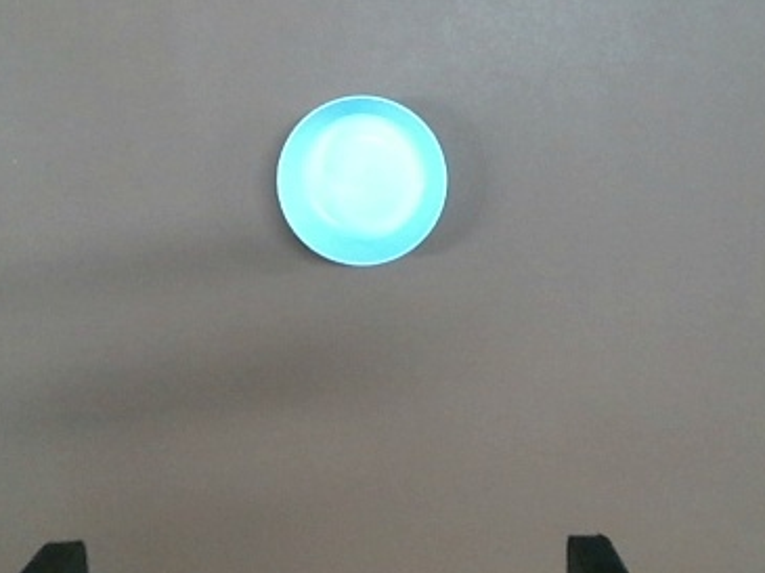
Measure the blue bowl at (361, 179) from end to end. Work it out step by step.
Real span ≈ 12.3 cm
Opposite edges: (362, 97), (362, 265)
Apparent span = 265 - 97 = 168 px
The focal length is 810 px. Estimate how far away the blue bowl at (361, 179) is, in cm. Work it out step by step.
Depth = focal length · real span / apparent span = 810 · 12.3 / 168 = 59.3 cm
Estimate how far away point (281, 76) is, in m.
0.609
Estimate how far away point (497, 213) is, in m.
0.624
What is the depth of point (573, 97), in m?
0.607
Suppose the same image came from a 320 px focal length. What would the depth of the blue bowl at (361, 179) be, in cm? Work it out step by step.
Depth = focal length · real span / apparent span = 320 · 12.3 / 168 = 23.4 cm
